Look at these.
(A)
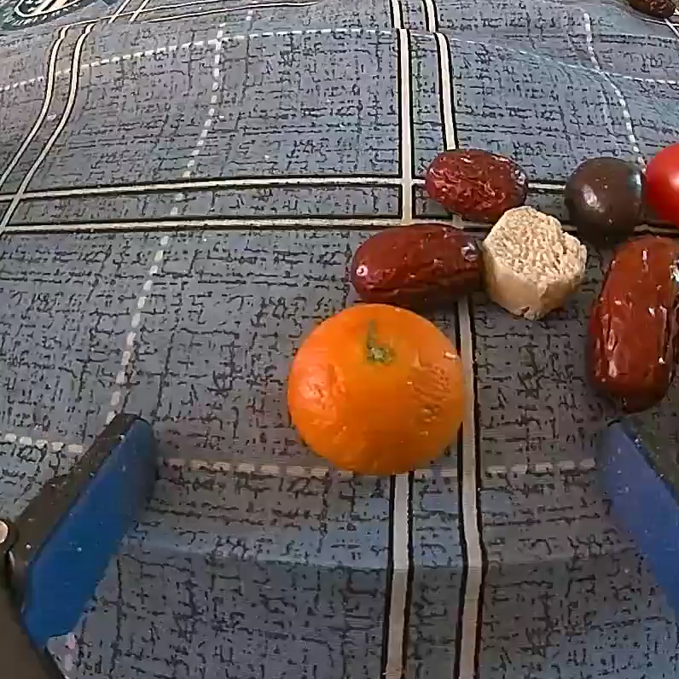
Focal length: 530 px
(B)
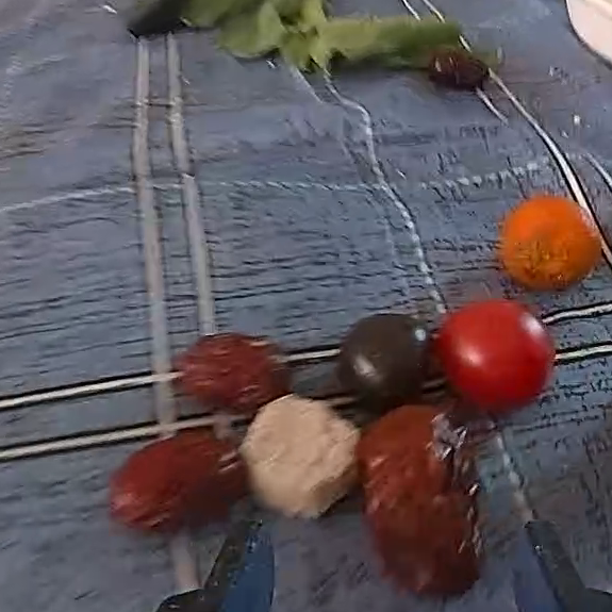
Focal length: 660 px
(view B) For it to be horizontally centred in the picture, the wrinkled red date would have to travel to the right.
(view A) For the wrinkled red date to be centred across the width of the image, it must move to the left.
